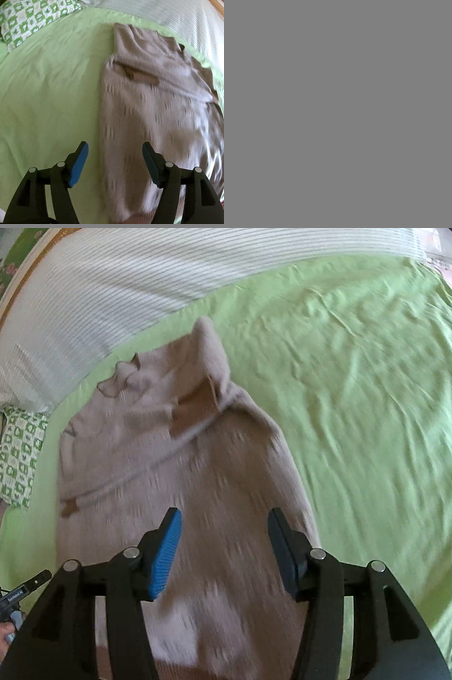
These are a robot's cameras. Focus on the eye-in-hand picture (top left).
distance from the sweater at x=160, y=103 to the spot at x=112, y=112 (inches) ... 4.6
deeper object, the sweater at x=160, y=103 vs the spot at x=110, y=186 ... sweater at x=160, y=103
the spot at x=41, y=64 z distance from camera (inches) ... 7.9
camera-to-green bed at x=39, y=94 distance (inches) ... 7.0
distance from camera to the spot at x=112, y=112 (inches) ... 7.3
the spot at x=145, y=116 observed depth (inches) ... 7.5
